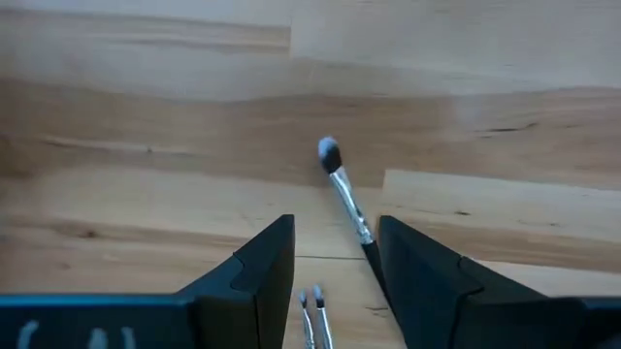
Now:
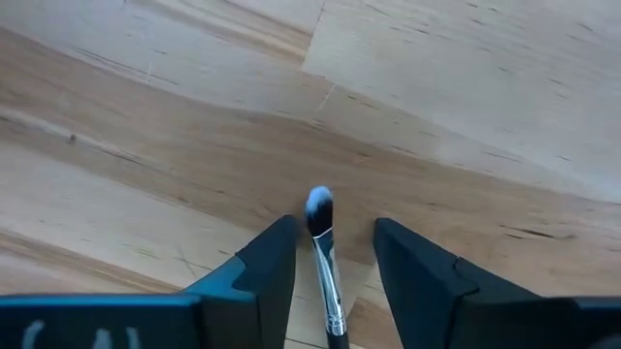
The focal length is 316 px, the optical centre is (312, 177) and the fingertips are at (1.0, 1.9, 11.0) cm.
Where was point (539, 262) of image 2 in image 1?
[509, 152]
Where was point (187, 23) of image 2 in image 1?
[189, 47]
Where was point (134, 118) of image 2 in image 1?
[183, 125]
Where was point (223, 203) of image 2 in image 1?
[263, 170]
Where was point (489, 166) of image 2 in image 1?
[451, 88]
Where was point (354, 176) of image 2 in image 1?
[350, 123]
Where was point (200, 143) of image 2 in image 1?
[232, 131]
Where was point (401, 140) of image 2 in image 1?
[378, 87]
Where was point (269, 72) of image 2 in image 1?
[265, 65]
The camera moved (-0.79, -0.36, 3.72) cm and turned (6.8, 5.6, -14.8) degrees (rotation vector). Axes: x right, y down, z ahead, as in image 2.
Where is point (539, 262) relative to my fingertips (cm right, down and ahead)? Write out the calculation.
Match in image 1: (509, 152)
Lens distortion: small
With the camera's turn undone = (509, 152) rotated by (-6.8, -5.6, 14.8) degrees = (465, 234)
Disparity in x = 465 - 539 = -74 px
Pixels from centre = 465 - 312 = 153 px
Depth = (focal length * move right - pixels from centre * move ahead) / disparity = (316 * (-0.79) - 153 * 3.72) / (-74) = (-249.64 - 569.16) / (-74) = -818.8 / (-74) = 11.1 cm
Right of the camera = (x - centre x) * depth / focal length = (539 - 312) * 11.1 / 316 = 8.0 cm
Down from the camera = (y - centre y) * depth / focal length = (262 - 177) * 11.1 / 316 = 3.0 cm
From the fingertips = (right, down, depth) - fingertips = (8.0, 3.0, 11.1) - (1.0, 1.9, 11.0) = (7.0, 1.1, 0.1) cm
If I closed now, would that point be between the fingertips? no
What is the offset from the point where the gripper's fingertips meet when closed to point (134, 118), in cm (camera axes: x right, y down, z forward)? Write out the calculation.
Match in image 1: (183, 125)
Lens distortion: small
With the camera's turn undone = (183, 125) rotated by (-6.8, -5.6, 14.8) degrees = (162, 125)
Disparity in x = 162 - 134 = 28 px
Pixels from centre = 162 - 312 = -150 px
Depth = (focal length * move right - pixels from centre * move ahead) / disparity = (316 * (-0.79) - (-150) * 3.72) / 28 = (-249.64 - (-558)) / 28 = 308.36 / 28 = 11.0 cm
Right of the camera = (x - centre x) * depth / focal length = (134 - 312) * 11.0 / 316 = -6.2 cm
Down from the camera = (y - centre y) * depth / focal length = (118 - 177) * 11.0 / 316 = -2.1 cm
From the fingertips = (right, down, depth) - fingertips = (-6.2, -2.1, 11.0) - (1.0, 1.9, 11.0) = (-7.2, -4.0, 0.0) cm
If I closed now, would that point be between the fingertips? no
